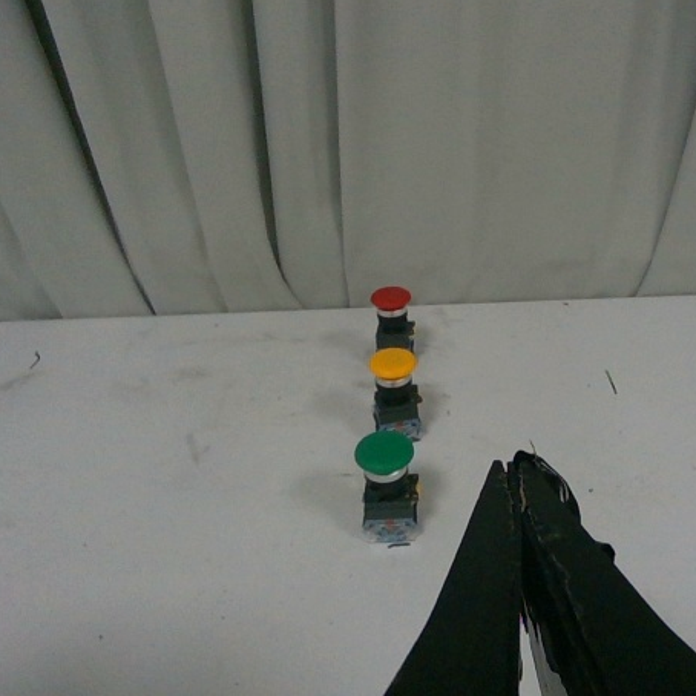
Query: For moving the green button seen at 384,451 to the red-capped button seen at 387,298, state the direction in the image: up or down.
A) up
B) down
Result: A) up
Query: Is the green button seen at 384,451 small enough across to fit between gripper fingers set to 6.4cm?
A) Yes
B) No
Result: A) Yes
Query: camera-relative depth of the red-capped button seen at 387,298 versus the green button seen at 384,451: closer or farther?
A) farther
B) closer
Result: A) farther
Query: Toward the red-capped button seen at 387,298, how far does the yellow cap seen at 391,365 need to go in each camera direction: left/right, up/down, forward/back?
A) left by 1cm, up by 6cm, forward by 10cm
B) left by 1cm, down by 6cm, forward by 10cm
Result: A) left by 1cm, up by 6cm, forward by 10cm
